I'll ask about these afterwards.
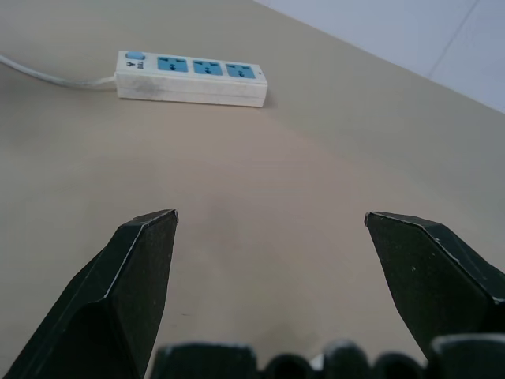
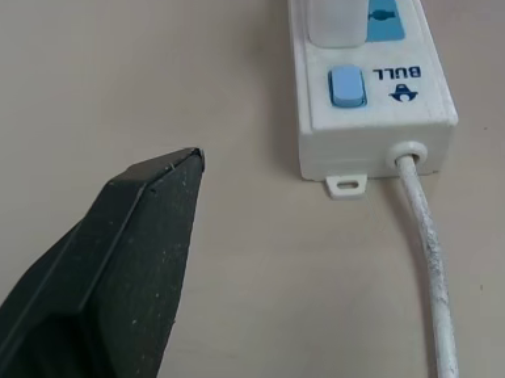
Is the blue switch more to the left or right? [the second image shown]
right
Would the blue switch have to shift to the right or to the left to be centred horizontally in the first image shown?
right
